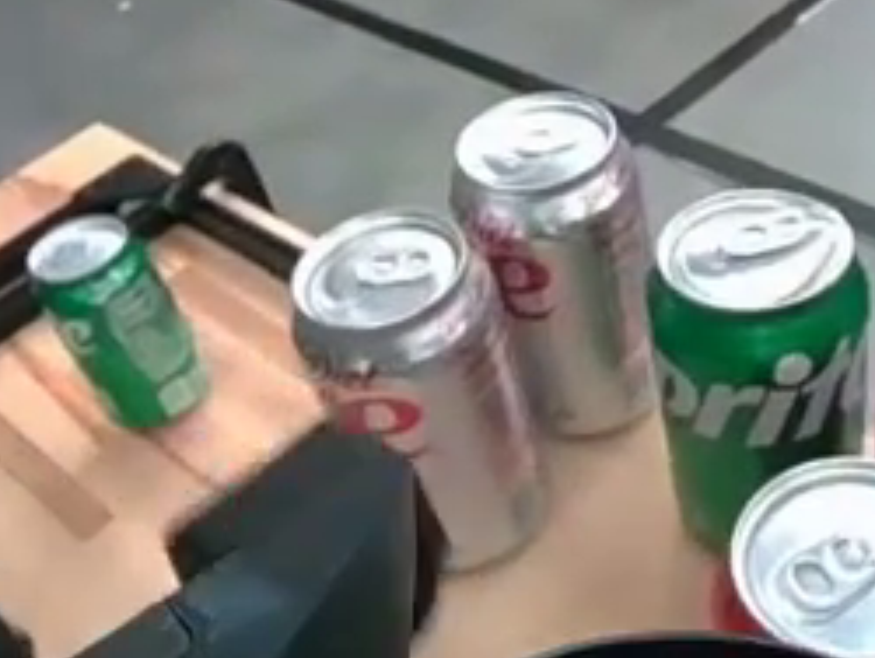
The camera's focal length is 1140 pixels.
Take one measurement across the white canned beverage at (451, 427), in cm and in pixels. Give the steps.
Physical size ≈ 13.2 cm
Edges: (348, 220), (514, 552)
Size in the image = √((514 − 348)² + (552 − 220)²) = 371 px
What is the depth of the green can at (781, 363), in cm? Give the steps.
Physical size ≈ 6.2 cm
Edges: (661, 379), (865, 353)
Size in the image = √((865 − 661)² + (379 − 353)²) = 206 px
Depth = focal length × physical size ÷ size in the image = 1140 × 6.2 ÷ 206 = 34.3 cm
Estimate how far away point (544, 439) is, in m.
0.463
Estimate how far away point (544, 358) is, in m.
0.416
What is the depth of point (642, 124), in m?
2.385
